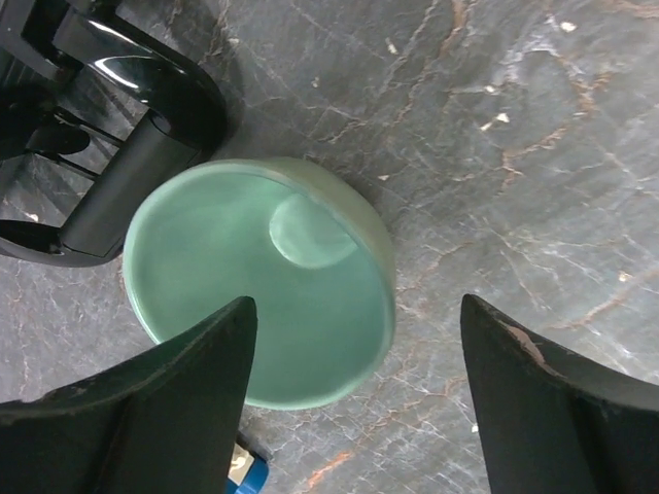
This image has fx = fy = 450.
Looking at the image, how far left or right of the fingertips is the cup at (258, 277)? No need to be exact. Approximately 4 centimeters left.
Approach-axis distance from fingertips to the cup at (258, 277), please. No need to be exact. 3 centimeters in the pointing direction.
